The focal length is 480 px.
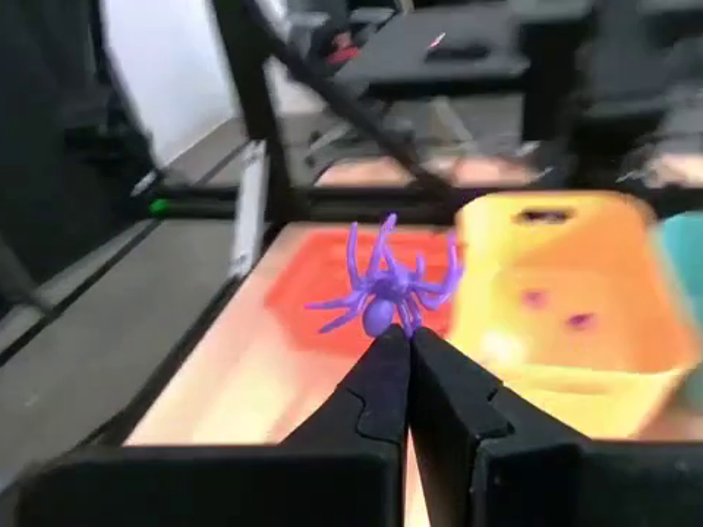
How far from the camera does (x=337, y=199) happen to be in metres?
0.602

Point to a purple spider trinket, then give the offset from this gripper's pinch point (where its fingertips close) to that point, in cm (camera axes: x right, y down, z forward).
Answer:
(384, 287), offset (-0.5, -1.2, 1.8)

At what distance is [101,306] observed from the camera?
76.77 inches

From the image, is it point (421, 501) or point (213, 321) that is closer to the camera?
point (421, 501)

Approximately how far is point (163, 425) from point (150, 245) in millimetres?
2113

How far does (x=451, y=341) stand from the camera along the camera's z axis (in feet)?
1.060

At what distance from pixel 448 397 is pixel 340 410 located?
0.017 metres

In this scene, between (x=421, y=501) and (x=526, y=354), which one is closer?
(x=421, y=501)

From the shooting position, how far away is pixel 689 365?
0.250 metres

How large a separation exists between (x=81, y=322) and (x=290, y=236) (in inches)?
65.26

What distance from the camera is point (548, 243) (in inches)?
16.76

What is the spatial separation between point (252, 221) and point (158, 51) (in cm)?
272.5

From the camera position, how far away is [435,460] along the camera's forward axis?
7.8 centimetres

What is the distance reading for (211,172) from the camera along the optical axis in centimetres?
294.8

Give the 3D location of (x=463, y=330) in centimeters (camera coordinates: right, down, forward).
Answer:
(8.4, 5.0, 35.5)

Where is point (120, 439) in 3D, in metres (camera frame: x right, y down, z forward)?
(-0.176, 0.135, 0.367)

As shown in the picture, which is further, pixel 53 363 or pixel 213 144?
pixel 213 144

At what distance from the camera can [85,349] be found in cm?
174.3
